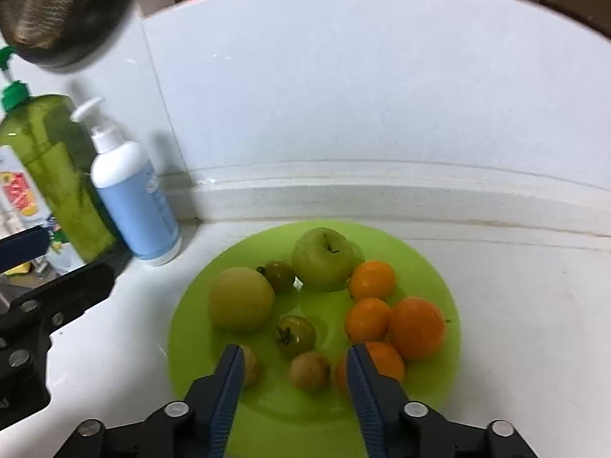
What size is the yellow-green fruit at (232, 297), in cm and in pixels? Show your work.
Physical size ≈ 4.7 cm
Edges: (208, 294), (272, 303)
Size in the image = √((272 − 208)² + (303 − 294)²) = 65 px
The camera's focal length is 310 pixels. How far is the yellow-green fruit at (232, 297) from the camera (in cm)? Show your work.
Depth = focal length × physical size ÷ size in the image = 310 × 4.7 ÷ 65 = 22.4 cm
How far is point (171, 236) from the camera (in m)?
0.302
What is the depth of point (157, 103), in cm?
26.4
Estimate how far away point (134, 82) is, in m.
0.245
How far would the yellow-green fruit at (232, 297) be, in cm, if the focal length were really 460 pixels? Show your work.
Depth = focal length × physical size ÷ size in the image = 460 × 4.7 ÷ 65 = 33.3 cm
